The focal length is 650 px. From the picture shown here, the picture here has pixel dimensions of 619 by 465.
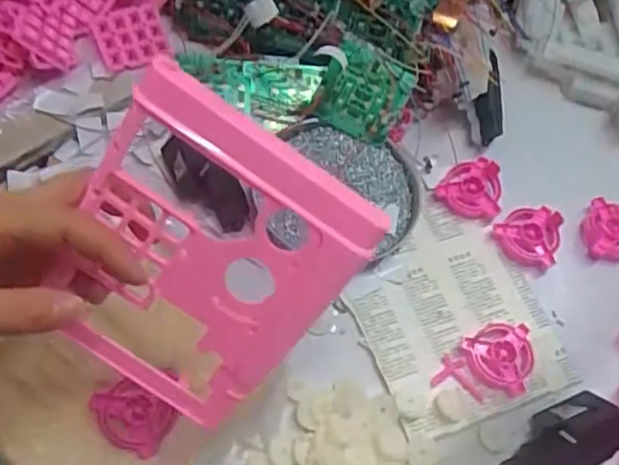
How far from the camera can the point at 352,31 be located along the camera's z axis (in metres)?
0.562

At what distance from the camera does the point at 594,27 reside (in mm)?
651

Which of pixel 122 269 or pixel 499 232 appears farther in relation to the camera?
pixel 499 232

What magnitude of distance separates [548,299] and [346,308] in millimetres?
166

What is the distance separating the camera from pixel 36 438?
0.412m

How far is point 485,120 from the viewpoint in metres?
0.576

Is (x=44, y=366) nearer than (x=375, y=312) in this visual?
Yes

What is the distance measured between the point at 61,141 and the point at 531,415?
0.428 meters

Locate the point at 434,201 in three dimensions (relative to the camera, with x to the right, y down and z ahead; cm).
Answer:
(10.7, -2.6, 56.0)

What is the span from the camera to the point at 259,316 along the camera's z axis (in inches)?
12.99

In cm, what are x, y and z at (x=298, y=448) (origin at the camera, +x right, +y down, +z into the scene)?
(-0.8, 14.9, 45.2)

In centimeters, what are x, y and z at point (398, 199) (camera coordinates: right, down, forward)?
(7.3, -2.7, 54.2)

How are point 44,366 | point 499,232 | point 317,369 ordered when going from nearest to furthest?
point 44,366
point 317,369
point 499,232

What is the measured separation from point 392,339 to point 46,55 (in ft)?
1.194

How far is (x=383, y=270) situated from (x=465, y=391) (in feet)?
0.362

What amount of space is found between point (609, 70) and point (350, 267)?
17.53 inches

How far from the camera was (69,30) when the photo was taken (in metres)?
0.568

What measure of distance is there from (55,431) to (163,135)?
0.806 ft

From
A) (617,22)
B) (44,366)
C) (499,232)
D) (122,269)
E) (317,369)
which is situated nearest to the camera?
(122,269)

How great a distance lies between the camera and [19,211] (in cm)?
30.9

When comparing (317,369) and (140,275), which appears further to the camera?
(317,369)

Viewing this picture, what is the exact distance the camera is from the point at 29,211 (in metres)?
0.310

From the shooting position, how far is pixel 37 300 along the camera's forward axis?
29.7 cm
